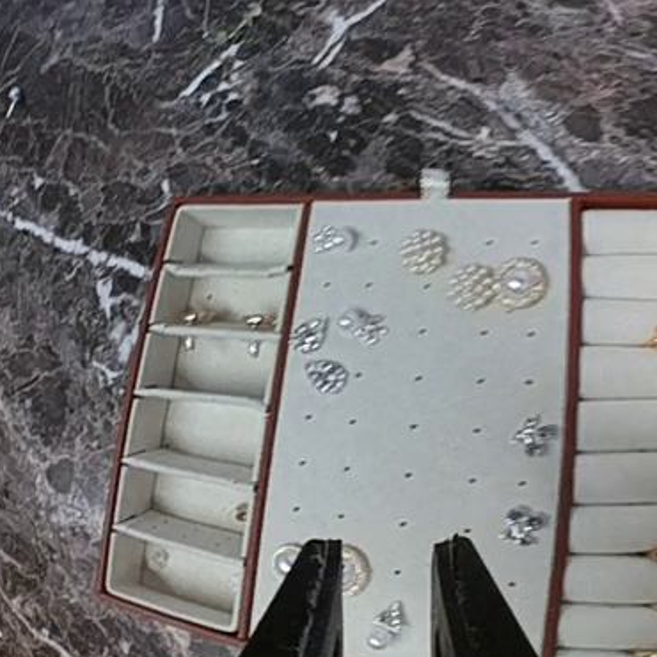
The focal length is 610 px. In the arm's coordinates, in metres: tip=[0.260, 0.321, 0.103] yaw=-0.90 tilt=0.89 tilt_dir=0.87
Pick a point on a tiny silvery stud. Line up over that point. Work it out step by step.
Tiny silvery stud: at (387, 625)
Where the gripper would land: (459, 537)
Error right in the picture ≈ -0.018 m
Error up in the picture ≈ -0.026 m
Picture right, in the arm's axes = (cos(yaw), sin(yaw)) = (cos(-0.90), sin(-0.90)) = (0.622, -0.783)
Picture up, in the arm's axes = (-sin(yaw), cos(yaw)) = (0.783, 0.622)
Move = error right × picture right + error up × picture up = -0.018 × (0.622, -0.783) + (-0.026) × (0.783, 0.622) = (-0.032, -0.002) m
Target = tip + move = (0.260, 0.321) + (-0.032, -0.002) = (0.228, 0.319) m
Distance to move = √((-0.032)² + (-0.002)²) = 0.032 m
Lined up already (within 0.02 m)? 0.032 ≥ 0.02, so no
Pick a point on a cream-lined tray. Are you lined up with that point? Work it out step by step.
Cream-lined tray: at (533, 377)
Where the gripper would land: (459, 537)
Error right in the picture ≈ 0.026 m
Error up in the picture ≈ 0.046 m
Picture right, in the arm's axes = (cos(yaw), sin(yaw)) = (cos(-0.90), sin(-0.90)) = (0.622, -0.783)
Picture up, in the arm's axes = (-sin(yaw), cos(yaw)) = (0.783, 0.622)
Move = error right × picture right + error up × picture up = 0.026 × (0.622, -0.783) + 0.046 × (0.783, 0.622) = (0.052, 0.008) m
Target = tip + move = (0.260, 0.321) + (0.052, 0.008) = (0.312, 0.329) m
Distance to move = √(0.052² + 0.008²) = 0.053 m
Lined up (within 0.02 m)? 0.053 ≥ 0.02, so no
